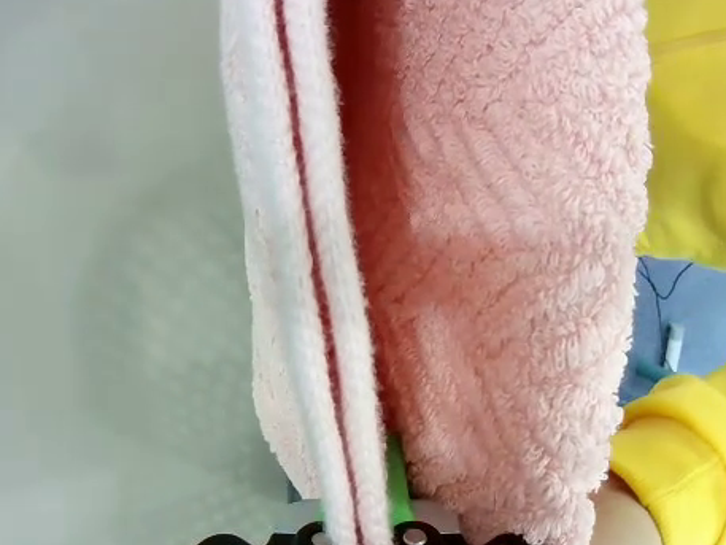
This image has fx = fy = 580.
**Question:** How far does the camera sit from the surface at 61,378?
(A) 21.6 cm
(B) 46.5 cm
(C) 99.8 cm
**Answer:** B

**Question:** Estimate the distance that separates the surface at 680,59 and the surface at 61,378.
(A) 29.7 cm
(B) 15.4 cm
(C) 57.3 cm
**Answer:** C

**Question:** What is the depth value of the surface at 229,293?
(A) 30.6 cm
(B) 19.0 cm
(C) 49.3 cm
**Answer:** C

**Question:** I need the actual distance from the surface at 153,121 to the surface at 229,293, not the on-screen one.
(A) 16.2 cm
(B) 9.1 cm
(C) 5.1 cm
**Answer:** A

**Question:** Pick the farther one: the surface at 7,226 or the surface at 680,59.
(A) the surface at 680,59
(B) the surface at 7,226
**Answer:** B

**Question:** Can you tell how far the surface at 153,121 is from the camera?
(A) 45.0 cm
(B) 22.0 cm
(C) 91.9 cm
(D) 188.0 cm
**Answer:** A

**Question:** Compare the depth of the surface at 15,88 and the surface at 156,385; which is closer to the camera?
(A) the surface at 156,385
(B) the surface at 15,88
**Answer:** B

